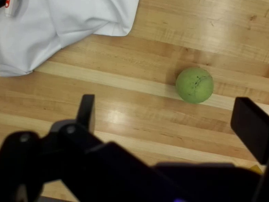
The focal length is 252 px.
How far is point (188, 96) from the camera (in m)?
0.440
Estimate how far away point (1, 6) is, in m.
0.421
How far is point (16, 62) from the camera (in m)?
0.452
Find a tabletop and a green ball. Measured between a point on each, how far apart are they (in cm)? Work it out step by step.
Tabletop: pixel (243, 23), depth ≈ 44.6 cm
Green ball: pixel (195, 85), depth ≈ 42.6 cm
Gap across the image ≈ 14.2 cm
Depth gap = 44.6 − 42.6 = 2.0 cm
Straight-line distance = √(gap across the image² + depth gap²) = √(14.2² + 2.0²) = 14.3 cm
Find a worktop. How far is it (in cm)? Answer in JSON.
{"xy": [243, 40], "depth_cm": 45.6}
